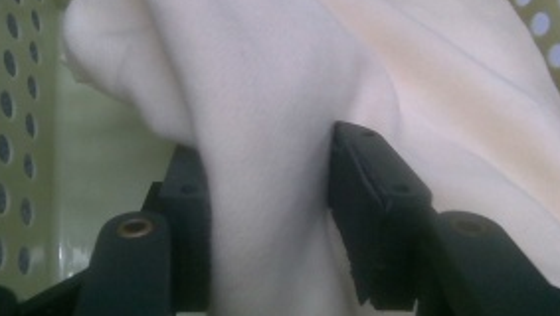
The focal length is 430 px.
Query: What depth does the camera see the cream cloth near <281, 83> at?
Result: 9.7 cm
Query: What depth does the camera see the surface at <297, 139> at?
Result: 9.4 cm
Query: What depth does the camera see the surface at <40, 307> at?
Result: 5.9 cm
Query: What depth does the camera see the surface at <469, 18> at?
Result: 16.9 cm
